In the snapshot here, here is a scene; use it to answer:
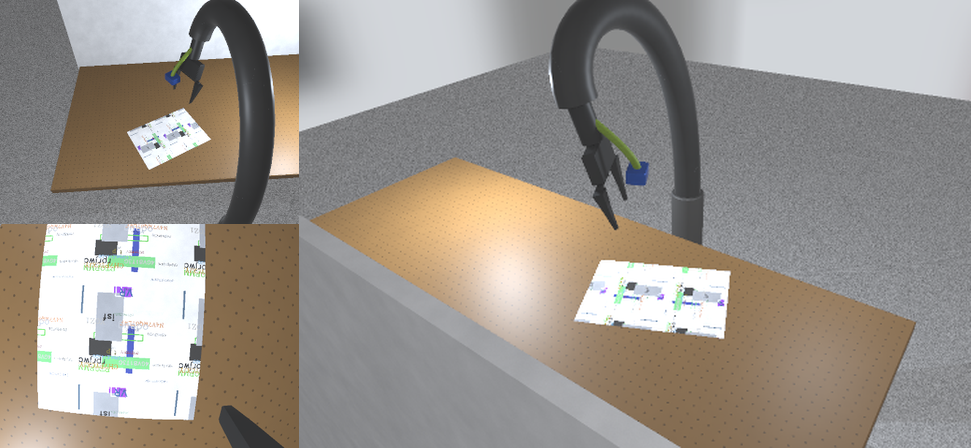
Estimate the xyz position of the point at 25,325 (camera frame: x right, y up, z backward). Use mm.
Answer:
(-162, 13, -272)

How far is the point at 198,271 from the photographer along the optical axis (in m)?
0.28

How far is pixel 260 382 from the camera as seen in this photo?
0.966 ft

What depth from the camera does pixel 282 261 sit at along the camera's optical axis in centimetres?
28.6

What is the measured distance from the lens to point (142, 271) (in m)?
0.28

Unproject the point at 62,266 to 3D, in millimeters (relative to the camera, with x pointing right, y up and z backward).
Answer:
(-109, 88, -270)

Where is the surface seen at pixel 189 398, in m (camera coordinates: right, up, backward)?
(0.052, -0.080, -0.289)

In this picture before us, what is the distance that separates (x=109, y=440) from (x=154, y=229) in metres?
0.28

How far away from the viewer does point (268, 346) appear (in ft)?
0.96

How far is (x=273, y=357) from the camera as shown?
0.962 ft

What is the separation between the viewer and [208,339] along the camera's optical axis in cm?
28.6

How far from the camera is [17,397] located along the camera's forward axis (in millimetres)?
277

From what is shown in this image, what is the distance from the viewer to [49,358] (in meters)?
0.28
